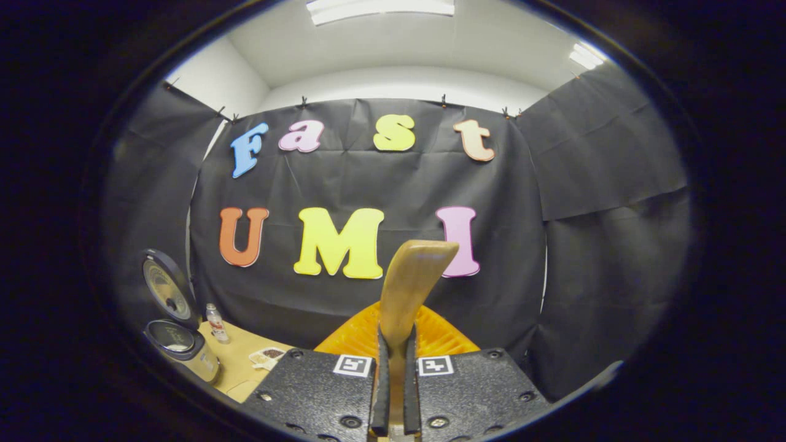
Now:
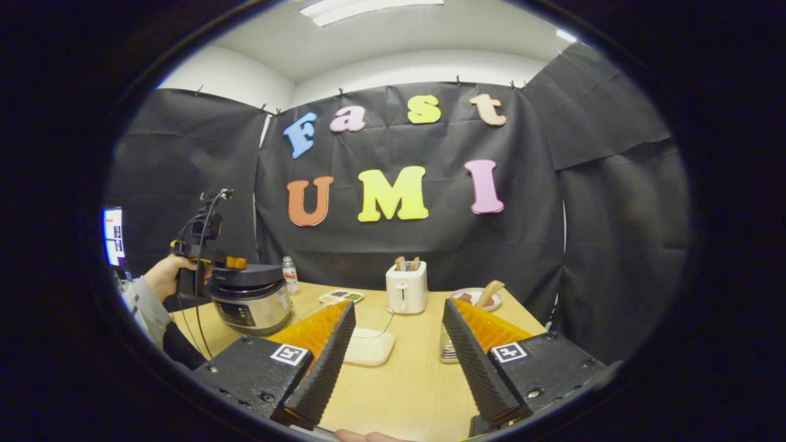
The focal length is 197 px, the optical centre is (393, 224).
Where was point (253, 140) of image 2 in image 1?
[199, 150]
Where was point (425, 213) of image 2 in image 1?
[378, 273]
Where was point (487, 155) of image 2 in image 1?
[466, 199]
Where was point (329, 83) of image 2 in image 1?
[302, 91]
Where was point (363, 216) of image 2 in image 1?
[299, 267]
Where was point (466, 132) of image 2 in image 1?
[444, 167]
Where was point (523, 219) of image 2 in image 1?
[500, 279]
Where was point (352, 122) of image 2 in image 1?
[304, 141]
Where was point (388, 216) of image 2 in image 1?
[331, 271]
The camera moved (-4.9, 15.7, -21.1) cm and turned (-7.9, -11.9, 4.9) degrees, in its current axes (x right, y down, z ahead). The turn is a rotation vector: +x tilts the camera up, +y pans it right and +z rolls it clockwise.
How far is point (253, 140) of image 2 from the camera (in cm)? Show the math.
In image 1: (199, 150)
Lens distortion: too large to triangulate
Depth by eye: about 94.5 cm
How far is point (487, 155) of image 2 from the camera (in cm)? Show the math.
In image 1: (466, 199)
Lens distortion: too large to triangulate
Depth by eye: about 89.6 cm
